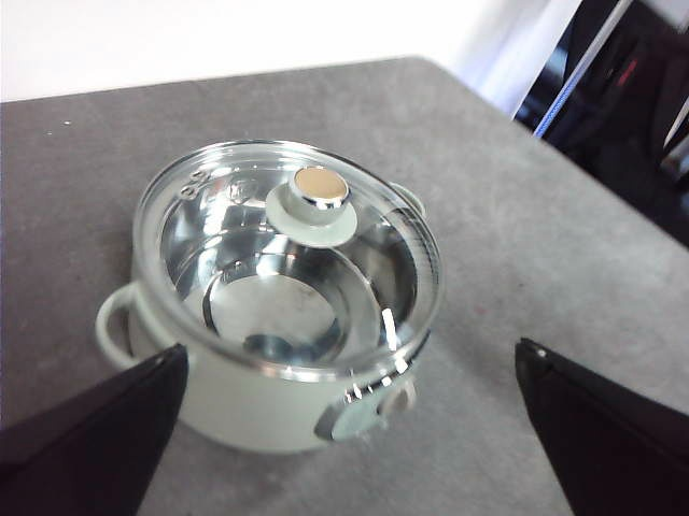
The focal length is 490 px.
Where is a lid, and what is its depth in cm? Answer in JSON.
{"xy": [216, 226], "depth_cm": 42.7}
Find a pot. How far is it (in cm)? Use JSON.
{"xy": [238, 403], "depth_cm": 32.9}
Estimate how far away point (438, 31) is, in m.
1.071
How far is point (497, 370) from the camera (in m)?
0.533
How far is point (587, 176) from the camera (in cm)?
89.8
